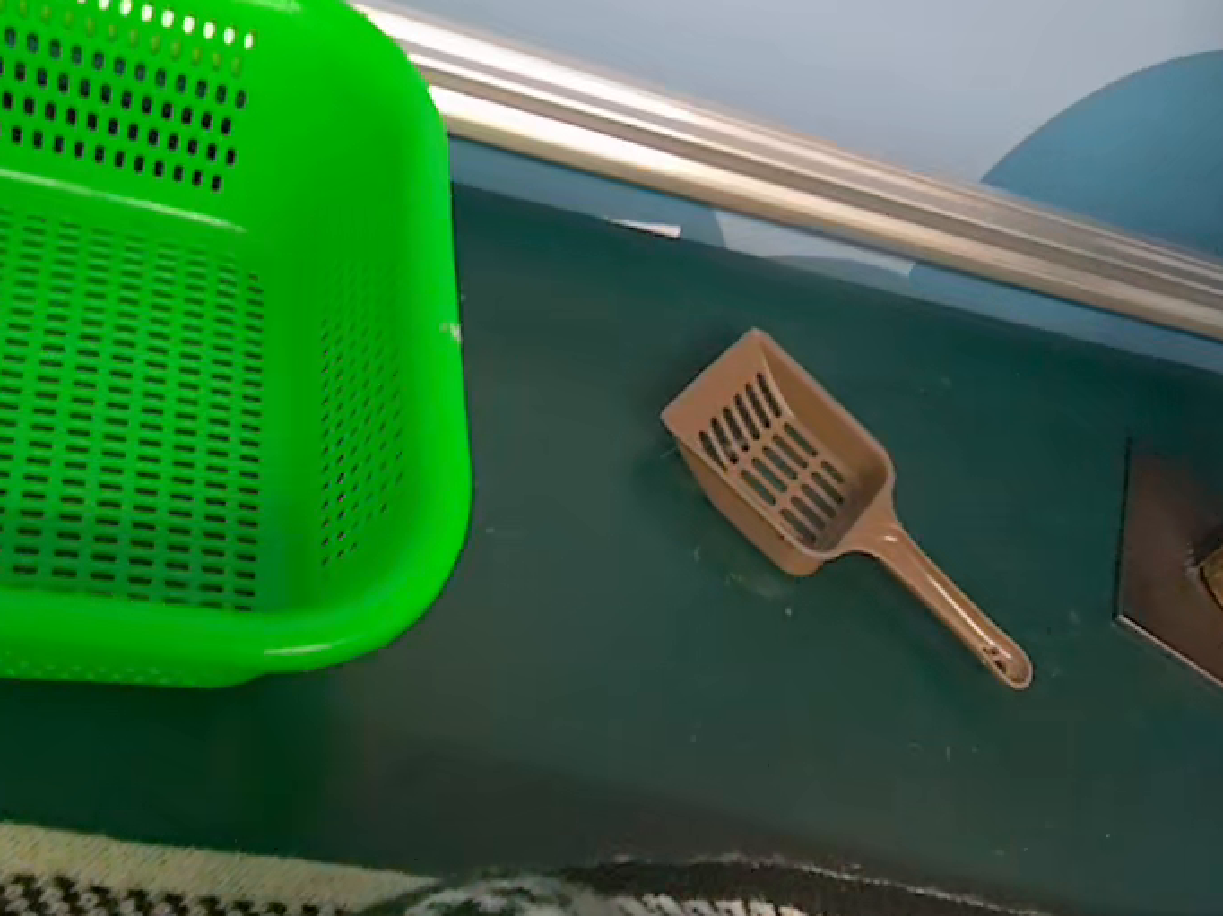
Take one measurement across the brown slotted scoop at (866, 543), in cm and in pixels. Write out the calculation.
Actual size ≈ 18.2 cm
Opposite edges: (699, 376), (1008, 685)
Size in pixels = sqrt((1008 - 699)^2 + (685 - 376)^2) = 437 px
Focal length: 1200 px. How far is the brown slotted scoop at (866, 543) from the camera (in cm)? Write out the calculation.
Depth = focal length * actual size / size in pixels = 1200 * 18.2 / 437 = 50.0 cm
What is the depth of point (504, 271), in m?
0.535
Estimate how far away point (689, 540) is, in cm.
50.3
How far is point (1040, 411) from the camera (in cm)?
64.5
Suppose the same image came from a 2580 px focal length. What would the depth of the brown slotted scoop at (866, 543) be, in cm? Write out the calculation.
Depth = focal length * actual size / size in pixels = 2580 * 18.2 / 437 = 107.5 cm
